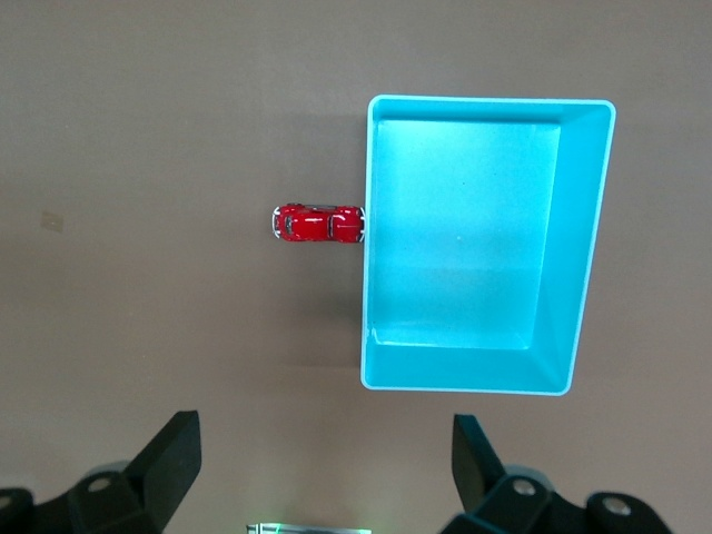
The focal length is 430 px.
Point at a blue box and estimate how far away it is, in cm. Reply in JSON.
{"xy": [485, 186], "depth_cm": 53.6}
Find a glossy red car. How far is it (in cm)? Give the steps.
Pixel: (295, 221)
Endpoints: (317, 240), (318, 206)
Span in the image = sqrt((318 - 317)**2 + (240 - 206)**2) = 34 px
True span ~ 4.3 cm
Distance from the camera = focal length * true span / span in the image = 430 * 4.3 / 34 = 54.4 cm
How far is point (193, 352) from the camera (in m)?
0.60
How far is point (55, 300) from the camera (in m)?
0.59
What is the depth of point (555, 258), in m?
0.52
